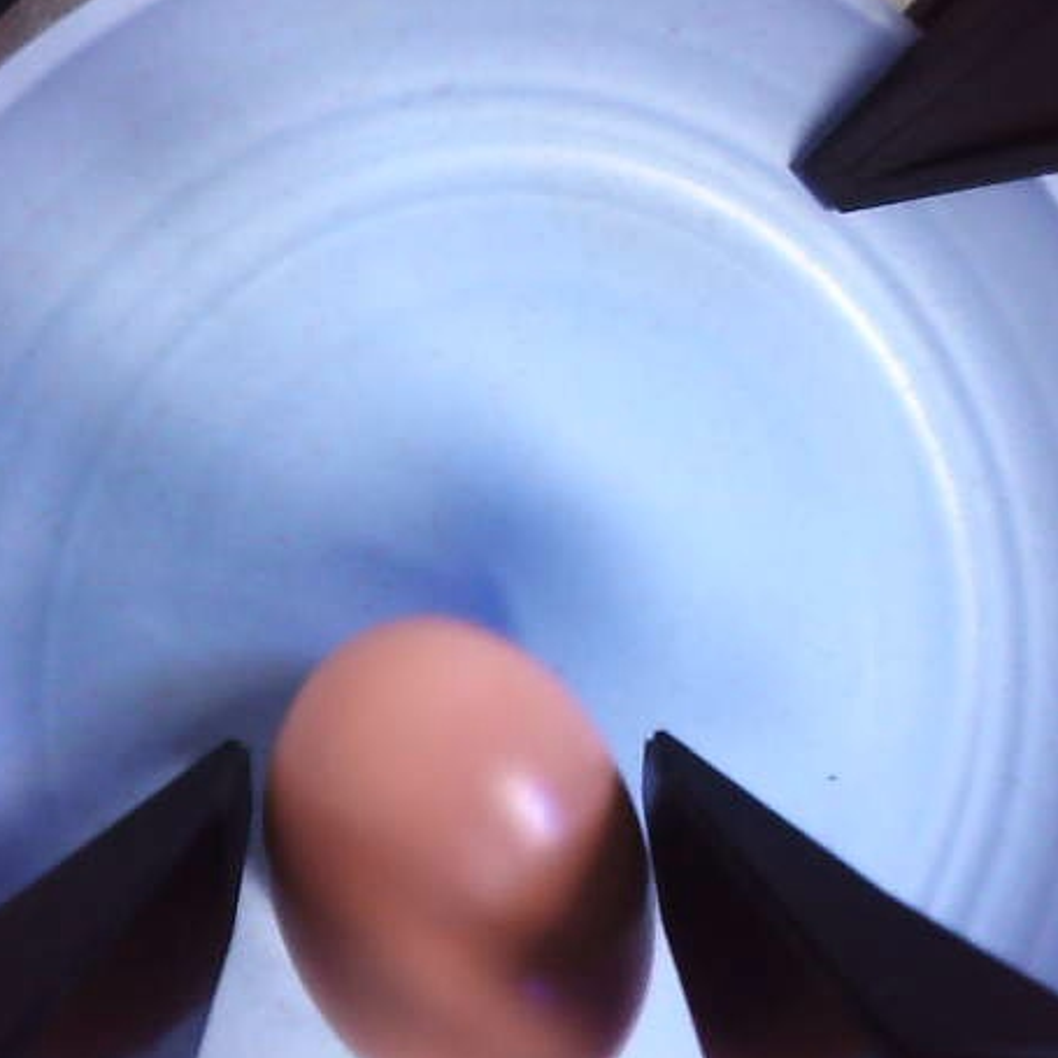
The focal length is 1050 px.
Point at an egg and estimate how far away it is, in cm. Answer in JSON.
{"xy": [461, 870], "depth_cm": 10.8}
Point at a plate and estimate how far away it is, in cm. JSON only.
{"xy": [336, 291], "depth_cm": 16.5}
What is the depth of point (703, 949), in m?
0.10
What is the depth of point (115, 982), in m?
0.08
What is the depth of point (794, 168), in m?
0.17
